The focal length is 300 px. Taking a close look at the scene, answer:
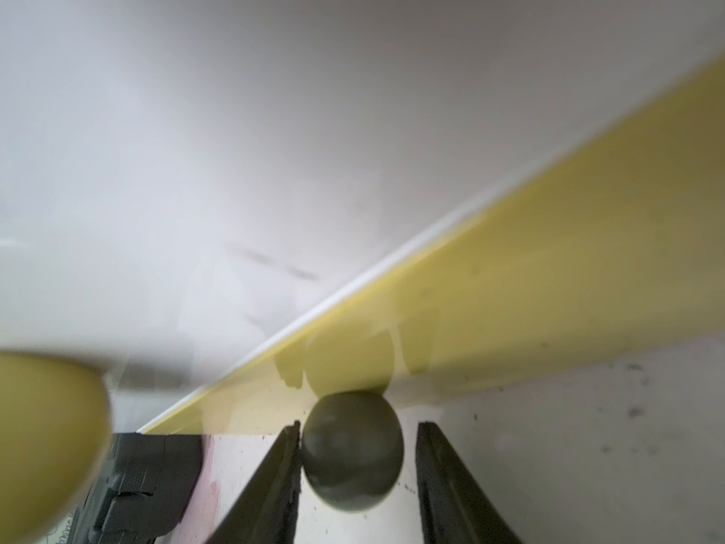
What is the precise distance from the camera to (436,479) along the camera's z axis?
76mm

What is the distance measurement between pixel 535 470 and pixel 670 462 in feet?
0.09

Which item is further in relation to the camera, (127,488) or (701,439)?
(127,488)

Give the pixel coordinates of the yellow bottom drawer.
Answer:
(584, 264)

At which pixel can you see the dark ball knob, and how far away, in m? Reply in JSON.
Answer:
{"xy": [351, 447], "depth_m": 0.077}

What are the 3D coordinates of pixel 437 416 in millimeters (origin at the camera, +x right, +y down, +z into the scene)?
(27, 48, 109)

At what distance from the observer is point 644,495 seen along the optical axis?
0.07 m

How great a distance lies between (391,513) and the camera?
0.11 meters

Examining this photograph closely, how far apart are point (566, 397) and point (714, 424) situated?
2.6cm

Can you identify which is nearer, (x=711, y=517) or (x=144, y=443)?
(x=711, y=517)

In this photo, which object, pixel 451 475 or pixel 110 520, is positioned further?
pixel 110 520

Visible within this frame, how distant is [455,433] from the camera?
0.10 meters

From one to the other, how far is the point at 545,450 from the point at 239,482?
0.20 meters

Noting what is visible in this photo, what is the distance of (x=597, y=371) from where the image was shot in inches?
3.11

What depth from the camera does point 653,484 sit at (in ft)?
0.22

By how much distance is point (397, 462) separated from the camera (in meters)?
0.08

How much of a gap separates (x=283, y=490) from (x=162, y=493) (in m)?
0.25

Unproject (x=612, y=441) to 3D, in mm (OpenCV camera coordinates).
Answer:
(59, 37, 74)

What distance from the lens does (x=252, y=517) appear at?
6.2cm
